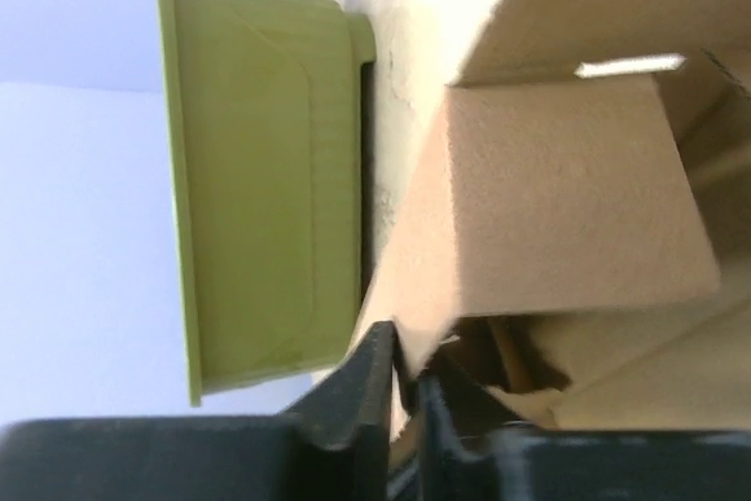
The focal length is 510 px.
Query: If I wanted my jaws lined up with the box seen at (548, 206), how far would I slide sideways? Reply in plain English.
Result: The lateral shift required before the jaws line up with the box seen at (548, 206) is 2.5 centimeters to the right.
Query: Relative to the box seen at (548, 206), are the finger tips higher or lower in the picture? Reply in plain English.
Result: In the picture, the finger tips appear lower than the box seen at (548, 206).
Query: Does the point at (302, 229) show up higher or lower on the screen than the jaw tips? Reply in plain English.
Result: The point at (302, 229) is higher in the photo.
